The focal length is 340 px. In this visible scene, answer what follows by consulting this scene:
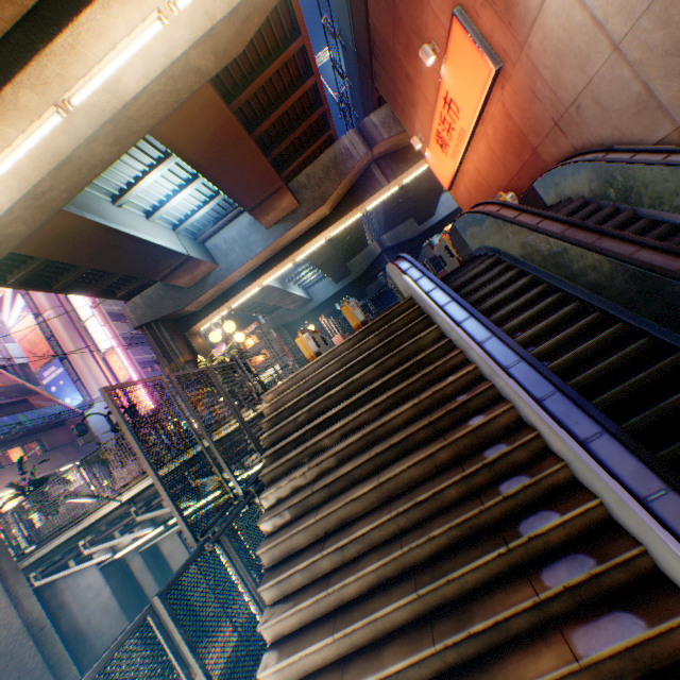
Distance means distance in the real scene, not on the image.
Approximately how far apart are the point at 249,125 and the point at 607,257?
44.3 feet

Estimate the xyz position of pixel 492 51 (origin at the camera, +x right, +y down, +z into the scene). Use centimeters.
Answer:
(331, -626, 738)

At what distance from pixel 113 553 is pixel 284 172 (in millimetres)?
16834

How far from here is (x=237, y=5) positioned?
20.7ft

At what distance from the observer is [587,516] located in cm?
315

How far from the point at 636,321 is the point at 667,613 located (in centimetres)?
324

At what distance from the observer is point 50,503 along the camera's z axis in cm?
988

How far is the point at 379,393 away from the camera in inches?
231

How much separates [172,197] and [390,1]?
10055 millimetres

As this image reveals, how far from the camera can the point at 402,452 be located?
15.7 feet

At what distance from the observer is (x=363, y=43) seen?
13.2 meters

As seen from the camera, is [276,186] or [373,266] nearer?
[276,186]

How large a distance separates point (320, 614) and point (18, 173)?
365 inches

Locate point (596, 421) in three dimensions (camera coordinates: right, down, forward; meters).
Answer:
(2.22, 0.70, 2.94)

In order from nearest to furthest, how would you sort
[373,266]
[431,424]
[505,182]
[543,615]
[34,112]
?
[543,615] → [431,424] → [34,112] → [505,182] → [373,266]

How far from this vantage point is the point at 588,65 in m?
5.68

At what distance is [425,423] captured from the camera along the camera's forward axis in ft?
15.4

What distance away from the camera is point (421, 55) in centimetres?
914

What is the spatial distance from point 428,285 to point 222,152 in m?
9.37

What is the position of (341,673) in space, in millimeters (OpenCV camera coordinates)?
(16, 3293, 3361)

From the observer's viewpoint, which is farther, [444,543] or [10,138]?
[10,138]

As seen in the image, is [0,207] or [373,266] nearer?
[0,207]

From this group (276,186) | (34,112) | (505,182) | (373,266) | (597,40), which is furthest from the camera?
(373,266)
